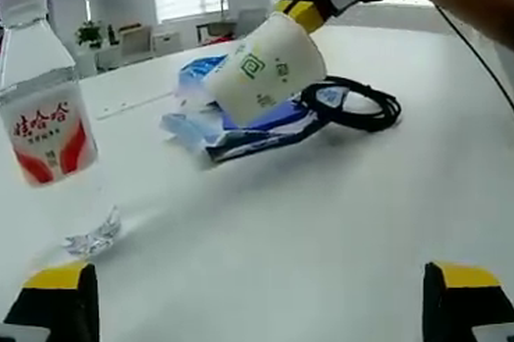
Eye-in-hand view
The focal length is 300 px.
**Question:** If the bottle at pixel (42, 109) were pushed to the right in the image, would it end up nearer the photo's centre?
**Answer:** Yes

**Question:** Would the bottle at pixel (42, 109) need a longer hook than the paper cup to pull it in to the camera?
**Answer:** No

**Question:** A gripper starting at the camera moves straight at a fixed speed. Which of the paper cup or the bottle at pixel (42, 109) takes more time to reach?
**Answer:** The paper cup

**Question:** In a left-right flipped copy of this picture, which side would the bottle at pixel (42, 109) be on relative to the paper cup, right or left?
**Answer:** Right

